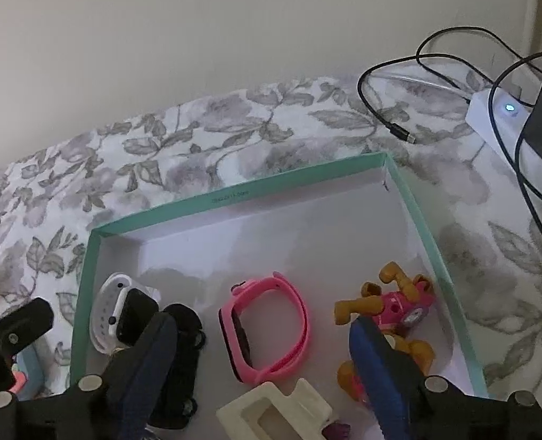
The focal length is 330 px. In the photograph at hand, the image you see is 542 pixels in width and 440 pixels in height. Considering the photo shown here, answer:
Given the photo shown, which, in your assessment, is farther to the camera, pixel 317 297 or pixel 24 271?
pixel 24 271

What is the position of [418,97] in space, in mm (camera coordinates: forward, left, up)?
(289, -149, 124)

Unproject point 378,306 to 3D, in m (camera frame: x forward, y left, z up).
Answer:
(0.155, -0.054, -0.043)

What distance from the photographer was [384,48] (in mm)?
339

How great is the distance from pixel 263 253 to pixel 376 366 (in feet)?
0.453

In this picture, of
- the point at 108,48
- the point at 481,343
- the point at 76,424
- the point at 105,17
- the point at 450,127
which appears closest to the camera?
the point at 76,424

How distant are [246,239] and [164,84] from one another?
0.262 meters

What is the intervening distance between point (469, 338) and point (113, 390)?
0.154m

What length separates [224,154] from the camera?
0.906 feet

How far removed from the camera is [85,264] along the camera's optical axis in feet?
0.693

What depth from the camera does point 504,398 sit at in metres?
0.131

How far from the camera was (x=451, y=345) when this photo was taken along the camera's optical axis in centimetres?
15.3

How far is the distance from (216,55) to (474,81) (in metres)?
0.297

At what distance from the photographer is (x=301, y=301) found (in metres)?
0.180

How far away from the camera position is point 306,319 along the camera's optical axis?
0.173m

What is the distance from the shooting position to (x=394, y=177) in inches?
8.21

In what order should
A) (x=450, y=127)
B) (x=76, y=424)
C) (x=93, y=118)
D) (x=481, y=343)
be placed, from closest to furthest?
1. (x=76, y=424)
2. (x=481, y=343)
3. (x=450, y=127)
4. (x=93, y=118)

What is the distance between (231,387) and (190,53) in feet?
1.146

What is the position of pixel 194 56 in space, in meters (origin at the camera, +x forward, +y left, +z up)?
(0.347, 0.089, 0.195)

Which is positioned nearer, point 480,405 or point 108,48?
point 480,405

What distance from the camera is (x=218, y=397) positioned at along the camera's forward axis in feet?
0.550

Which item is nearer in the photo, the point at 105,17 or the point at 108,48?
the point at 105,17

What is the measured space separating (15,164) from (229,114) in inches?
14.92
